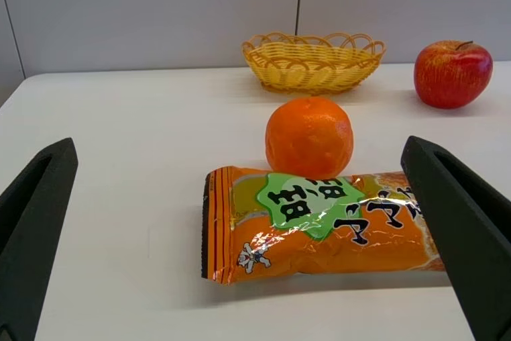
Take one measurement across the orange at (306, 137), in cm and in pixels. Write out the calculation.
Actual span: about 7.3 cm
Endpoints: (265, 137), (353, 137)
Apparent span = 353 - 265 = 88 px
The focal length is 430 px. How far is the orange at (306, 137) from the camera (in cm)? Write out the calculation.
Depth = focal length * actual span / apparent span = 430 * 7.3 / 88 = 35.7 cm
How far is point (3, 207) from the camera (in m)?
0.091
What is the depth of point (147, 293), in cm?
29.2
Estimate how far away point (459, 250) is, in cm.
9.5
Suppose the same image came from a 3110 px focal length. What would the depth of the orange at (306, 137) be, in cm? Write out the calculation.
Depth = focal length * actual span / apparent span = 3110 * 7.3 / 88 = 258.0 cm
